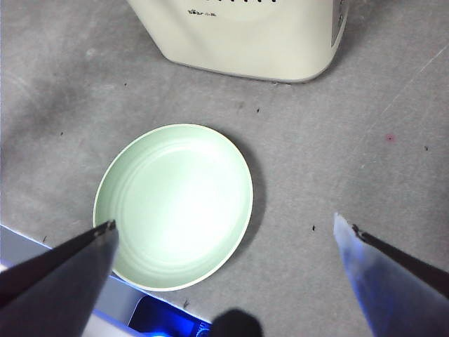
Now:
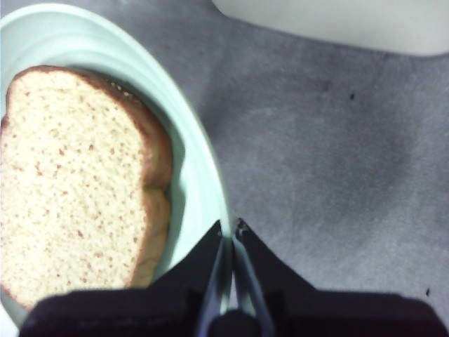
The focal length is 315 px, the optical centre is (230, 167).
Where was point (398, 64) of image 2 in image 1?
[284, 90]
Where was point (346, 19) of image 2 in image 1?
[247, 58]
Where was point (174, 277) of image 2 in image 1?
on the gripper
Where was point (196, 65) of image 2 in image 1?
[148, 95]
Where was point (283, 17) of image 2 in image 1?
[209, 59]
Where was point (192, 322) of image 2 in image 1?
on the gripper
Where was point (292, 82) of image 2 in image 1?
[219, 103]
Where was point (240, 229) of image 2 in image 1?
on the gripper
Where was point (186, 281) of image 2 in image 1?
on the gripper
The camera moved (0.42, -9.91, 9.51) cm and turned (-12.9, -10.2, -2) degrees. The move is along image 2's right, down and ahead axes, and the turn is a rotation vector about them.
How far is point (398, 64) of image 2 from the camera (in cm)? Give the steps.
In image 1: (284, 90)
Lens distortion: small
Corrected for the turn = (284, 90) rotated by (12.9, 10.2, 2) degrees = (357, 6)
Shift in y = 6 - 64 = -58 px
Pixels from centre = 6 - 167 = -161 px
Depth = (focal length * move down - pixels from centre * move ahead) / shift = (315 * (-9.91) - (-161) * 9.51) / (-58) = (-3121.65 - (-1531.11)) / (-58) = -1590.54 / (-58) = 27.4 cm
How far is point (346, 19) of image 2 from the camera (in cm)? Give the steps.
In image 1: (247, 58)
Lens distortion: small
Corrected for the turn = (247, 58) rotated by (12.9, 10.2, 2) degrees = (316, -33)
Shift in y = -33 - 19 = -52 px
Pixels from centre = -33 - 167 = -200 px
Depth = (focal length * move down - pixels from centre * move ahead) / shift = (315 * (-9.91) - (-200) * 9.51) / (-52) = (-3121.65 - (-1902)) / (-52) = -1219.65 / (-52) = 23.5 cm
